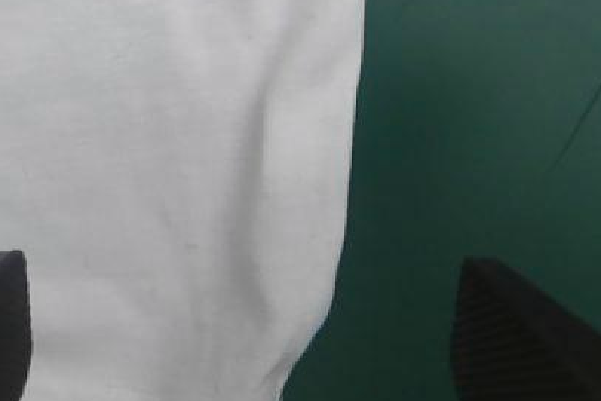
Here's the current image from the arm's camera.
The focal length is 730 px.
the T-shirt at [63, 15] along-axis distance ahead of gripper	8.8 centimetres
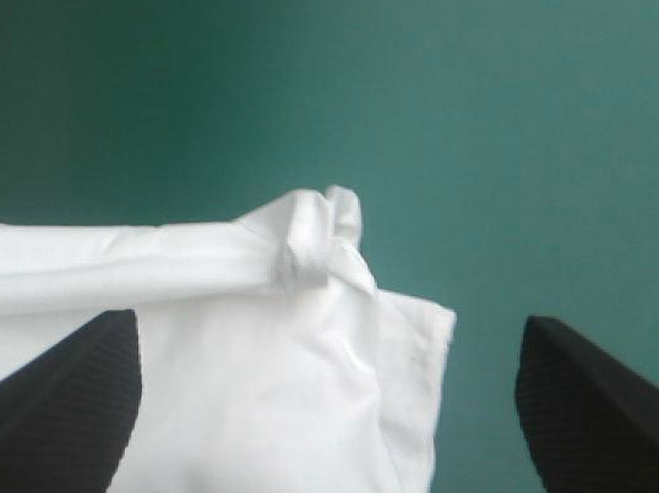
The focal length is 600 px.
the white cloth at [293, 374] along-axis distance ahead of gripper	11.9 centimetres
